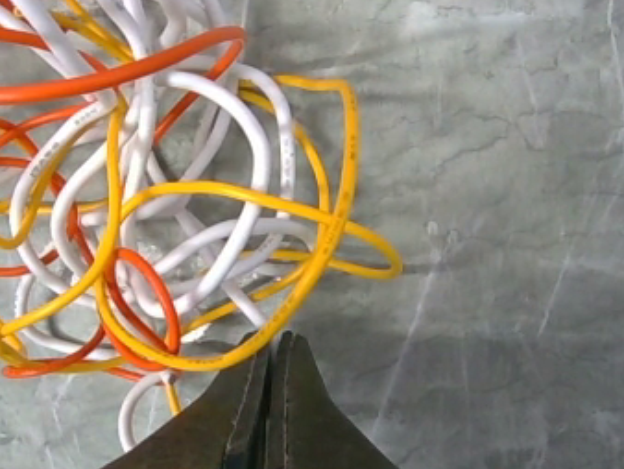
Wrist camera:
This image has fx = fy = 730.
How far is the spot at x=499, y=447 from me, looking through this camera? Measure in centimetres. 15.3 centimetres
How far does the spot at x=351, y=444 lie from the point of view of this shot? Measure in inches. 3.5 inches
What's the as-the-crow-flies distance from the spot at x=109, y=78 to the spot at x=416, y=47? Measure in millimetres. 63 millimetres
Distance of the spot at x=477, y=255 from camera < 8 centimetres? No
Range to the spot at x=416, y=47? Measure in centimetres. 14.0 centimetres
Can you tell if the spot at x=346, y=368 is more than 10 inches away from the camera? No
